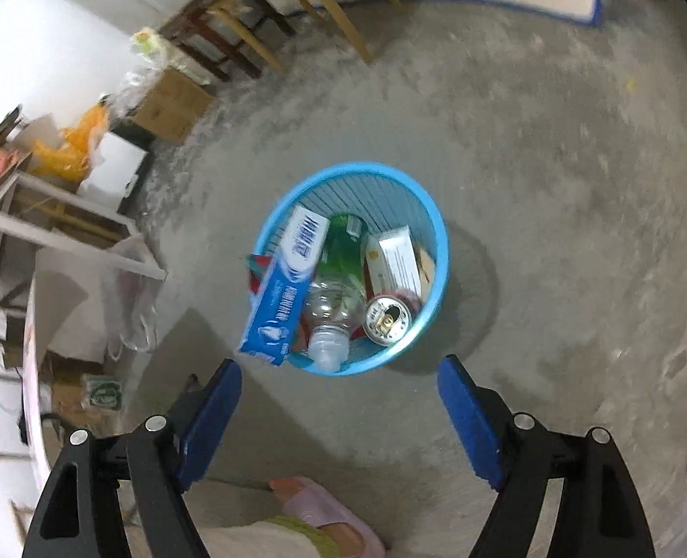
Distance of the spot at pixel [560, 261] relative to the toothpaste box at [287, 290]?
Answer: 41 cm
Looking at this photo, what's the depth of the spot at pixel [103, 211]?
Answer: 103 cm
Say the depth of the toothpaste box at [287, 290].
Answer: 30 cm
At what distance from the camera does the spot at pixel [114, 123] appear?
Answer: 104 cm
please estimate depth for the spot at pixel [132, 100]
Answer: 89 cm
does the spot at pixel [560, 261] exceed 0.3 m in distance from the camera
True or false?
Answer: true
